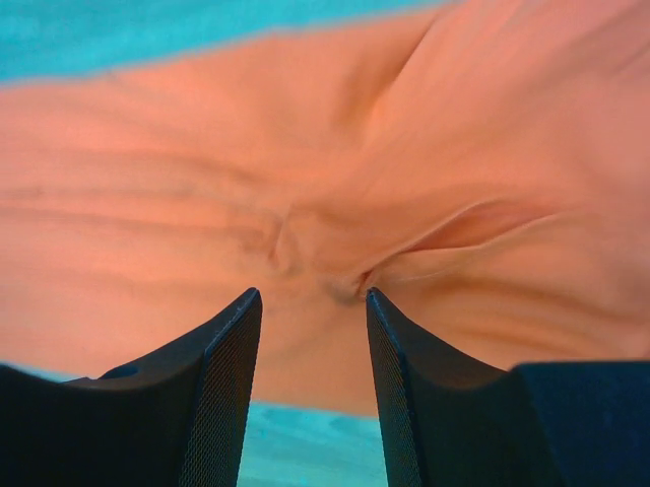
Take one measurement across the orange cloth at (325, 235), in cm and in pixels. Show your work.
True size ~ 21.5 cm
Edges: (325, 30), (325, 407)
Size in pixels = 407 - 30 = 377 px
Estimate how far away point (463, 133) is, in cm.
20.0
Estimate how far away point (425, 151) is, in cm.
20.6
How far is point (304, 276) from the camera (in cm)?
23.2
